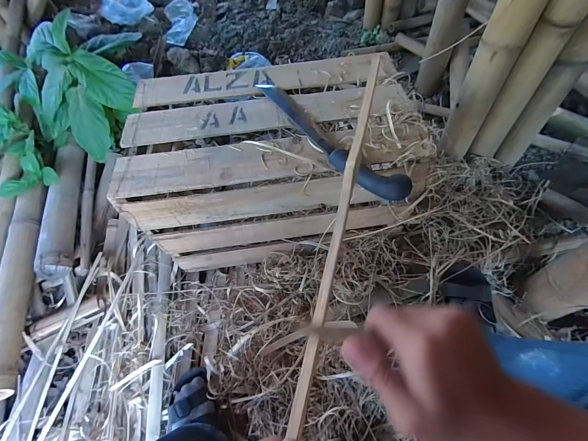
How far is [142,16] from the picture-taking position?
4.837 ft

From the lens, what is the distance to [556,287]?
0.563 m

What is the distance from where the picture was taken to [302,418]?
201 millimetres

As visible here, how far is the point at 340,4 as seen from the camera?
1482 millimetres

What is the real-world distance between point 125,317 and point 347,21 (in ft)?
5.309

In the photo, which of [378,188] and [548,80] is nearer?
[378,188]

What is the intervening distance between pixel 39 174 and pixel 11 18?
84.4cm

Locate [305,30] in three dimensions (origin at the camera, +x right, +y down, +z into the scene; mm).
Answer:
(56, -939, 1399)

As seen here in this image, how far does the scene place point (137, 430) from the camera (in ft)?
2.068

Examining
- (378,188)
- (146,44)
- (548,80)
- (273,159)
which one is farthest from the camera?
(146,44)

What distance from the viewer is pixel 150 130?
0.579m

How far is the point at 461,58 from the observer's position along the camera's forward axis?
101.7 cm

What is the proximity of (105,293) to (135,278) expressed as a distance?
0.077m

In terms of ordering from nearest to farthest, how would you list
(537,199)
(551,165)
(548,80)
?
(548,80) < (537,199) < (551,165)

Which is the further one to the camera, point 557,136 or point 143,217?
point 557,136

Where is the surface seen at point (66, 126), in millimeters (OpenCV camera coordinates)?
(-732, -301, 911)

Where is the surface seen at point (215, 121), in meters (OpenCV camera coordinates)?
(-0.160, -0.202, 0.576)

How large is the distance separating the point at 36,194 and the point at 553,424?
1186mm

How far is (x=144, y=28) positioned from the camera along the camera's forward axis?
146.5cm

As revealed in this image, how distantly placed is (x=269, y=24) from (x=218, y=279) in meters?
1.329

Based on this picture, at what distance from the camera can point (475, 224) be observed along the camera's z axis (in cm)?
69.6

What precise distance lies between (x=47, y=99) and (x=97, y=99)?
19.3 cm

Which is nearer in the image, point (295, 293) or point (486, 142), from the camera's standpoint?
point (295, 293)
